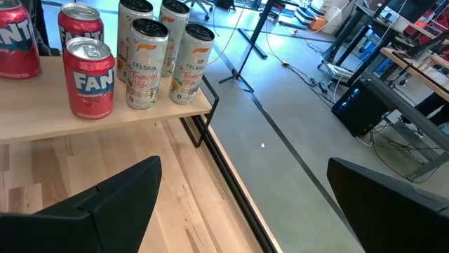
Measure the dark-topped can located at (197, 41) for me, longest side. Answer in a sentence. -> Along its longest axis, the dark-topped can located at (197, 41) measures 15.7 centimeters.
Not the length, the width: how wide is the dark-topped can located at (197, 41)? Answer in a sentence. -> The dark-topped can located at (197, 41) is roughly 5.3 centimeters across.
